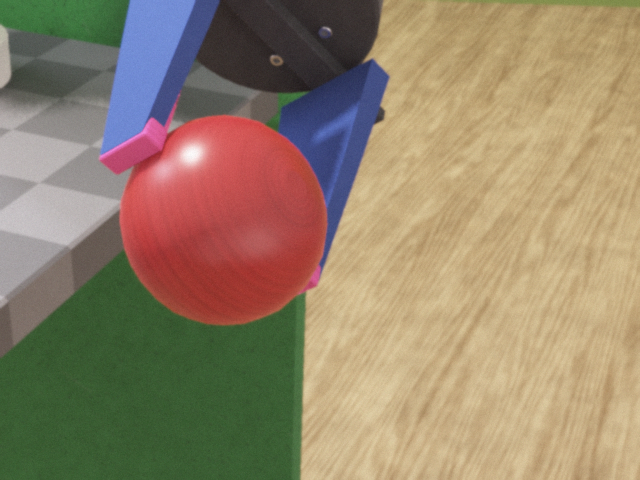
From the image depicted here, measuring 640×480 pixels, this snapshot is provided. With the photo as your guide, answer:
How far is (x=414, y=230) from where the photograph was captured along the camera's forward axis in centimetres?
233.0

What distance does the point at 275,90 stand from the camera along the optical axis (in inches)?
18.04

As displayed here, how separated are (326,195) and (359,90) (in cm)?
4.7

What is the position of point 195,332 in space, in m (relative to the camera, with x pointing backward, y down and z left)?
(-0.988, 0.074, 0.099)

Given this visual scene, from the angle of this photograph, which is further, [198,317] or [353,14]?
[353,14]

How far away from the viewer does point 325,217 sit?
0.36m

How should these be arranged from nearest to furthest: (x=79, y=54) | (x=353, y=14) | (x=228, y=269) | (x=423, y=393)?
(x=228, y=269)
(x=353, y=14)
(x=79, y=54)
(x=423, y=393)

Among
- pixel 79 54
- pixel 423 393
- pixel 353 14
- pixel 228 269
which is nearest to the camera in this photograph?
pixel 228 269

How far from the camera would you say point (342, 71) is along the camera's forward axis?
443 mm

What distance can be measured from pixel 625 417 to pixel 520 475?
0.736 ft

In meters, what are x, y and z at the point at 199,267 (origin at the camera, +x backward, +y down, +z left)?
(-0.335, 0.007, 0.033)

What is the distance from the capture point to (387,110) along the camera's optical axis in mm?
2835

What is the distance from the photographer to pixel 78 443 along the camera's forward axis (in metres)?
1.10

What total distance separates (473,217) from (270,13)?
6.513ft

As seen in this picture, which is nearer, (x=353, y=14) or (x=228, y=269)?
(x=228, y=269)

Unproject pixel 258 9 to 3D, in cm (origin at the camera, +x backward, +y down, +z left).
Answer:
(-42.3, -7.9, 2.1)

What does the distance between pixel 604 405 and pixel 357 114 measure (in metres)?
1.53

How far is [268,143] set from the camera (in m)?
0.35

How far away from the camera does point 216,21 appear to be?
1.436 feet

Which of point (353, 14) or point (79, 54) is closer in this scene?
point (353, 14)

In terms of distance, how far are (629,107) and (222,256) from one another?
2.69 meters

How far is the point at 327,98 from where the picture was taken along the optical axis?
1.431ft

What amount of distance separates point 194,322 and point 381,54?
2.25 m
